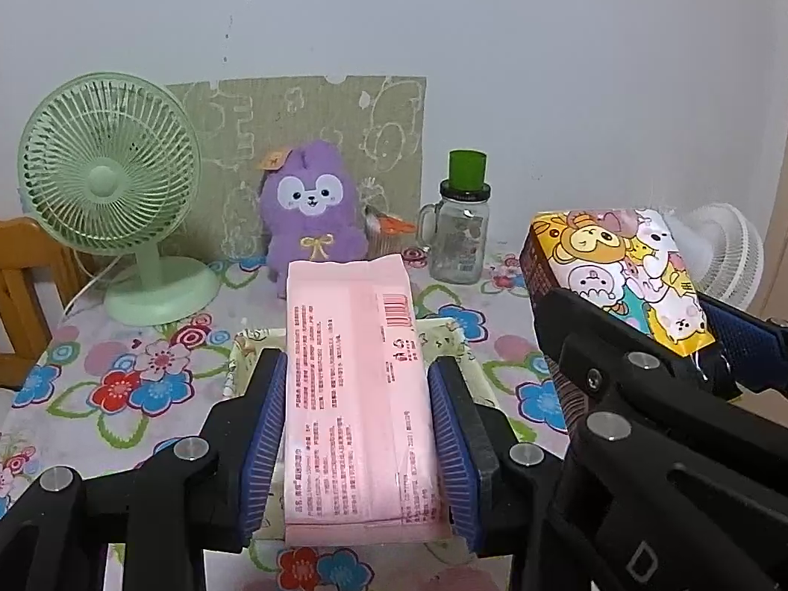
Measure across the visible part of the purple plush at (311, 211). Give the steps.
Real size ≈ 13.7 cm
Endpoints: (268, 231), (355, 191)
Size in pixels = √((355 - 268)² + (231 - 191)²) = 96 px
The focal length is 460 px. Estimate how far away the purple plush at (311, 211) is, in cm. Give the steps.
Depth = focal length × real size / size in pixels = 460 × 13.7 / 96 = 65.6 cm
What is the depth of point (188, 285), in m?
0.622
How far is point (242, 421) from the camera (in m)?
0.090
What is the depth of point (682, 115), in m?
0.775
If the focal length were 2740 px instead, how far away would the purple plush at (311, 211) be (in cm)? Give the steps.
Depth = focal length × real size / size in pixels = 2740 × 13.7 / 96 = 391.0 cm
